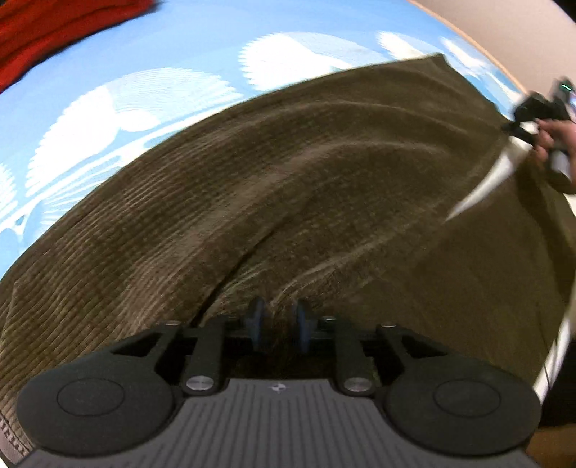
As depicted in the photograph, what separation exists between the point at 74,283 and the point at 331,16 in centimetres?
66.4

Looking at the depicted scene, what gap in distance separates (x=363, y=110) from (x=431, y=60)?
0.341 metres

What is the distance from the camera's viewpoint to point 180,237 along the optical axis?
0.158 meters

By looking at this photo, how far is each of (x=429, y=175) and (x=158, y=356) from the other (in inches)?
9.84

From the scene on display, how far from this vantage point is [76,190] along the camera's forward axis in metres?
0.200

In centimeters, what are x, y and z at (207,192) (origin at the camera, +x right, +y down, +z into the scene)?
(-5.0, -3.3, 17.2)

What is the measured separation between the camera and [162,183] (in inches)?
6.52

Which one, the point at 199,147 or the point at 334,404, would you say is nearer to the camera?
the point at 334,404

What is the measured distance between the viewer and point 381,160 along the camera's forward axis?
0.202 metres

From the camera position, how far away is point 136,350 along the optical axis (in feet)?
0.254

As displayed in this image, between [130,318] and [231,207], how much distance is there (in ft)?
0.310

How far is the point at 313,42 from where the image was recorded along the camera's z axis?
35.8 centimetres

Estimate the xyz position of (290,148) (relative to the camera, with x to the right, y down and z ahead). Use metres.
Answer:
(0.006, -0.069, 0.193)

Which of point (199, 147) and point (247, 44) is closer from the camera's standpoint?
point (199, 147)

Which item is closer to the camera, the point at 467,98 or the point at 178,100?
the point at 178,100

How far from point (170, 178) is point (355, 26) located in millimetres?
559

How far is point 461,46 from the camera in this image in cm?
52.5

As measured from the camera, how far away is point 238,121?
7.68 inches

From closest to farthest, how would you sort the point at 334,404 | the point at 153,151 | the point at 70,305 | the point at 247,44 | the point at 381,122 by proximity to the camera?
the point at 334,404 < the point at 70,305 < the point at 153,151 < the point at 381,122 < the point at 247,44

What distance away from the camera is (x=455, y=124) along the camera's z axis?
27.2 cm

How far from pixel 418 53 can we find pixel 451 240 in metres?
0.491

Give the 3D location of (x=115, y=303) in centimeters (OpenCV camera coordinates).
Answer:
(-10.5, 3.9, 14.1)

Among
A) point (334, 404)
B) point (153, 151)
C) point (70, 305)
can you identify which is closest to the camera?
point (334, 404)
